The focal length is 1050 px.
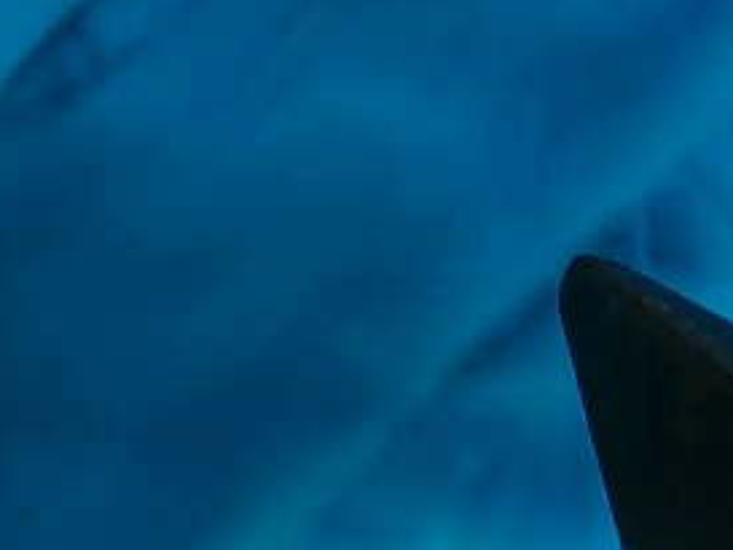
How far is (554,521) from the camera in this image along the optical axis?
0.212 metres

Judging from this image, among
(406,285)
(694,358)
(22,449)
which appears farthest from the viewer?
(406,285)

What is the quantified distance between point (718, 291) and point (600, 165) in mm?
29

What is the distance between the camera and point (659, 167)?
18.1 cm

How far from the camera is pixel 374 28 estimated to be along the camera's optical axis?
0.576ft

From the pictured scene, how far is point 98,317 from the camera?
0.165 m

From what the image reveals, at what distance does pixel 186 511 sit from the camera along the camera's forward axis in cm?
16.7

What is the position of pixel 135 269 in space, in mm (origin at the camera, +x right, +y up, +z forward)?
(-37, 1, 168)

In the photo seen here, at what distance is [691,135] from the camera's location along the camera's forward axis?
0.591 feet

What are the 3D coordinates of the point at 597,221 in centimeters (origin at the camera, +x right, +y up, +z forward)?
(3.9, 1.0, 18.2)

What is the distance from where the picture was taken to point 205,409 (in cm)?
17.0

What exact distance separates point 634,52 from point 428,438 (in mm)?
84

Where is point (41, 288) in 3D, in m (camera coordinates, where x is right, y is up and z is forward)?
(-0.051, -0.002, 0.162)

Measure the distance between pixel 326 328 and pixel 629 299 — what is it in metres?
0.061

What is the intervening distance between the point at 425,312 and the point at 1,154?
2.98 inches

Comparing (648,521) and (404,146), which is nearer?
(648,521)

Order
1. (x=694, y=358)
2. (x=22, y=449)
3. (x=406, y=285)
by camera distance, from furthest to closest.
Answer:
1. (x=406, y=285)
2. (x=22, y=449)
3. (x=694, y=358)

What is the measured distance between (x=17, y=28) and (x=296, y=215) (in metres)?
0.056

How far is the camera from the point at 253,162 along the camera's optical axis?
17.6 cm

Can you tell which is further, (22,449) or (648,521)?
(22,449)

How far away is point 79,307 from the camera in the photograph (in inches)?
6.47

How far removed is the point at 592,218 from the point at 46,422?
95 millimetres

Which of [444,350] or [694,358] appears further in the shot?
[444,350]
